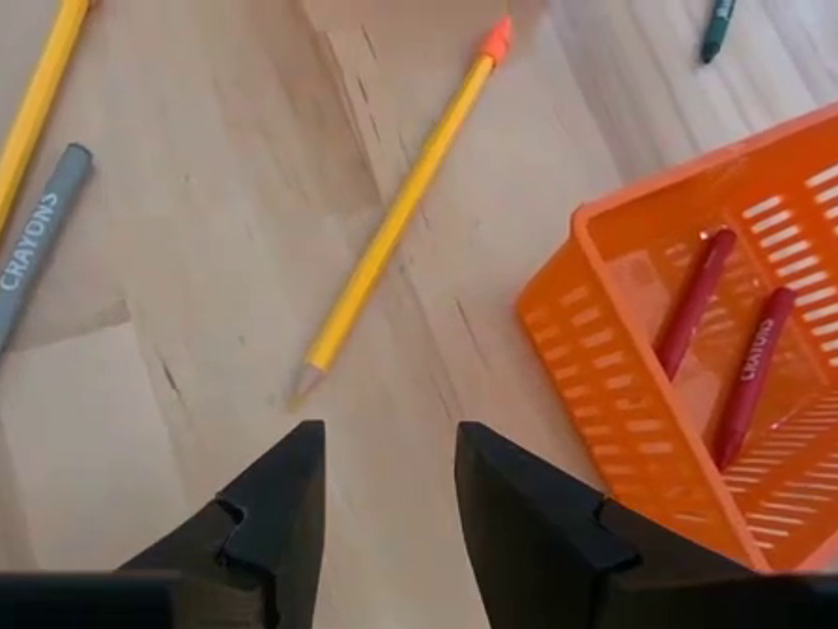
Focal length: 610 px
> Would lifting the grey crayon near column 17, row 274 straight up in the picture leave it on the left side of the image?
yes
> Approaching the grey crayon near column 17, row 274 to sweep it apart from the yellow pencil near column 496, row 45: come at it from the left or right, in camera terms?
right
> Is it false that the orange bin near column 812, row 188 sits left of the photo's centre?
yes
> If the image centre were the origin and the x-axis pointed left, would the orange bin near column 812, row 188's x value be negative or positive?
negative
